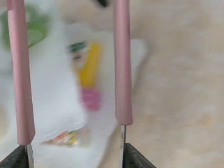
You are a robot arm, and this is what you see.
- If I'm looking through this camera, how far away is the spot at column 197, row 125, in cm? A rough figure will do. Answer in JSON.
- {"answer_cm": 42}
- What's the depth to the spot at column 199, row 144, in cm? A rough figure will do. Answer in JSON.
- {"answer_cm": 41}
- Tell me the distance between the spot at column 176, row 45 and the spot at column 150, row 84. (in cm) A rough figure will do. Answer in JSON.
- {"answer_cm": 7}
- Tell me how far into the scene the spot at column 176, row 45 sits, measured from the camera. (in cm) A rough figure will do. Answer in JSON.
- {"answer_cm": 46}
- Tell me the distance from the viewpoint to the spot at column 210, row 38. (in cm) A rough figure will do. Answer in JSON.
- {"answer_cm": 44}
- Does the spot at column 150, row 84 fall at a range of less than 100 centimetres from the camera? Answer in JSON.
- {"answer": true}
